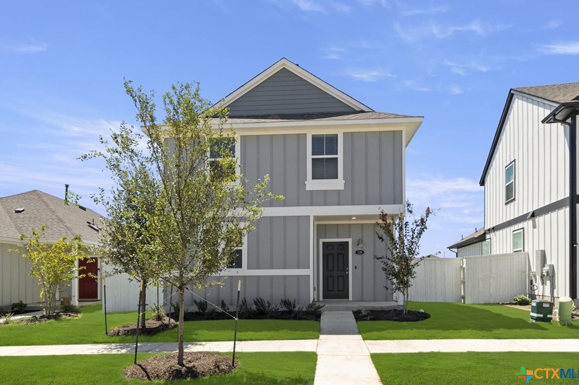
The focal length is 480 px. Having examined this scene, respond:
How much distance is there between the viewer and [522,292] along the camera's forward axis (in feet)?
55.3

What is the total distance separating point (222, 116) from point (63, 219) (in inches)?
575

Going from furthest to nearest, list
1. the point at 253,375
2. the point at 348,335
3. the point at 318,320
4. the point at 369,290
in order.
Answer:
the point at 369,290, the point at 318,320, the point at 348,335, the point at 253,375

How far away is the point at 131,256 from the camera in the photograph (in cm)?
1019

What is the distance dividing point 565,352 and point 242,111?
38.9 feet

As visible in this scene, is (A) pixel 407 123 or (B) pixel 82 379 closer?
(B) pixel 82 379

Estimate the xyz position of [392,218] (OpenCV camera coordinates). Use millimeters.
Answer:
(3011, 772, 14015)

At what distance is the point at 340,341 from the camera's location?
1008 centimetres

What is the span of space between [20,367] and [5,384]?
862mm

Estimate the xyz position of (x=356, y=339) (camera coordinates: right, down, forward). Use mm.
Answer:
(1439, 3168, 10314)

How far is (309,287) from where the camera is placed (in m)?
14.4

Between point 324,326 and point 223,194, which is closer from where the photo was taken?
point 223,194

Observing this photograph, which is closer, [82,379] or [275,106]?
[82,379]

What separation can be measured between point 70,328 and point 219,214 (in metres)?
7.06

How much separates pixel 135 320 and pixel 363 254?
7.26 m

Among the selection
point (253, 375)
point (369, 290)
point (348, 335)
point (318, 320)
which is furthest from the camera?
point (369, 290)

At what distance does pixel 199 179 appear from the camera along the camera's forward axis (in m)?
8.04

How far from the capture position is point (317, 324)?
1220cm

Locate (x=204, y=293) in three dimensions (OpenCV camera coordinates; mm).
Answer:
(-2632, 3135, 14897)

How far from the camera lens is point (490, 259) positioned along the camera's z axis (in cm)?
1700

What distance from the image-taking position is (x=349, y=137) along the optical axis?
48.5 feet

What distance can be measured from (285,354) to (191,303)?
6.70m

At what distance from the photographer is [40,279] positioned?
15200 mm
